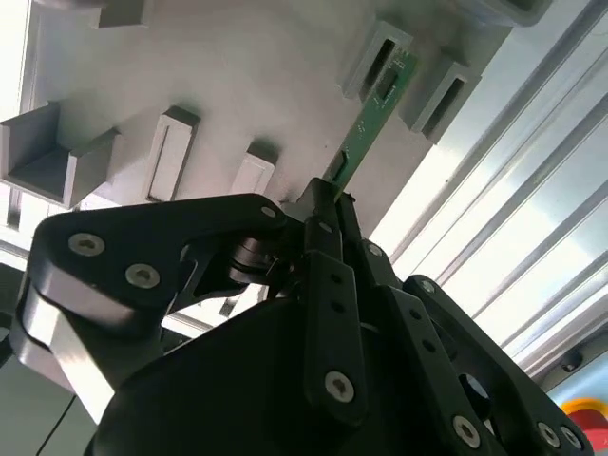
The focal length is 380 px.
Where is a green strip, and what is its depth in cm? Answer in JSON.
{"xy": [385, 95], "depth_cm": 15.5}
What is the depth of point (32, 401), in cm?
144.7
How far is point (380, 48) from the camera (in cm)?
16.3
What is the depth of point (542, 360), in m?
0.292
